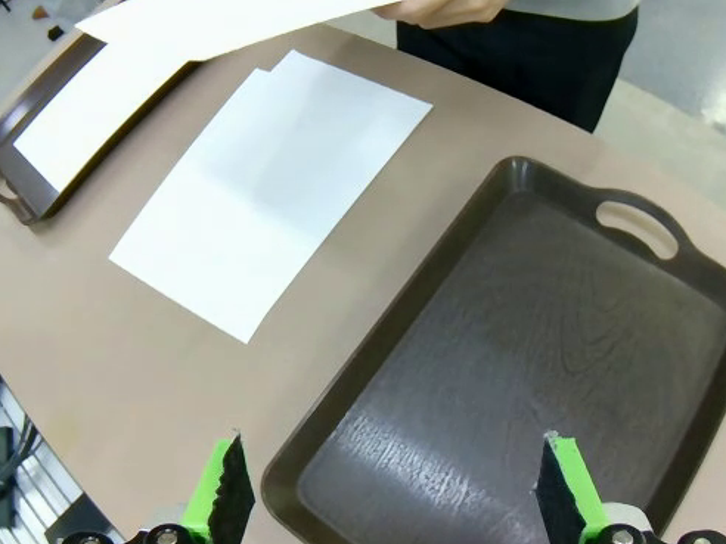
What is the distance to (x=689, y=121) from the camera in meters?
1.522

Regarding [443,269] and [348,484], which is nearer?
[348,484]

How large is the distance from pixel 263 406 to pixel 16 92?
745 mm

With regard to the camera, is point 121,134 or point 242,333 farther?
point 121,134

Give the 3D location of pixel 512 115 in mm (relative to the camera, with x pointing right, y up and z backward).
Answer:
(158, 168, -537)

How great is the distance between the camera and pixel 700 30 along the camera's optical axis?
1.703 m

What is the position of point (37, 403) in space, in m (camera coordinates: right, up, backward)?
(-0.357, -0.138, -0.494)

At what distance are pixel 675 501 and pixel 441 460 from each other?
0.191 metres

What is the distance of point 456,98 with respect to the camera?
56.1cm

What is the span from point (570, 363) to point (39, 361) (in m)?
0.546

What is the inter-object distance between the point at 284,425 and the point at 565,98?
23.15 inches

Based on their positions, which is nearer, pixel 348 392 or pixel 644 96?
pixel 348 392

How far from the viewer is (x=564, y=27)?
58.2 cm

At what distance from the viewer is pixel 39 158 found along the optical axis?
65.0 centimetres

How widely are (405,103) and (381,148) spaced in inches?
2.59

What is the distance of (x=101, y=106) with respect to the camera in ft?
2.178

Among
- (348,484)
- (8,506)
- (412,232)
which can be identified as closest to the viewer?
(348,484)

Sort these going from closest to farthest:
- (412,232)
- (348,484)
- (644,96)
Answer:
(348,484)
(412,232)
(644,96)

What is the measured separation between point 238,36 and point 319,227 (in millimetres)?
211

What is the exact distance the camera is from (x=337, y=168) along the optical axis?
0.544 metres

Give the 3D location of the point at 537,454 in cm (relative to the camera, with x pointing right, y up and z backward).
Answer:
(13.8, -14.5, -38.9)

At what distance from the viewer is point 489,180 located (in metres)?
0.473

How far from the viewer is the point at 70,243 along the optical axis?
575 millimetres
